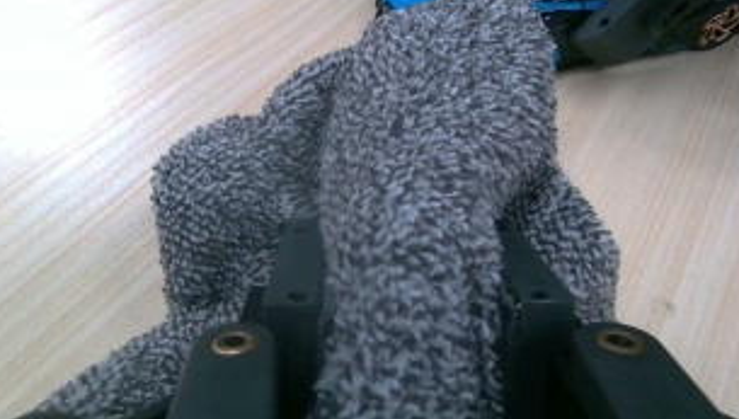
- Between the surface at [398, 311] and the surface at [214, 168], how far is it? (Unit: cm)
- 5.3cm
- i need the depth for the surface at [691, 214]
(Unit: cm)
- 16.1cm
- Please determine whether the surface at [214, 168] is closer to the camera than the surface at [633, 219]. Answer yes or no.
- yes
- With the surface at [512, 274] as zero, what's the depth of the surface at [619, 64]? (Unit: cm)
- 10.9cm
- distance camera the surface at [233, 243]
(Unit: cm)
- 10.2cm
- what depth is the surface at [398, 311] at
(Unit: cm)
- 6.8cm
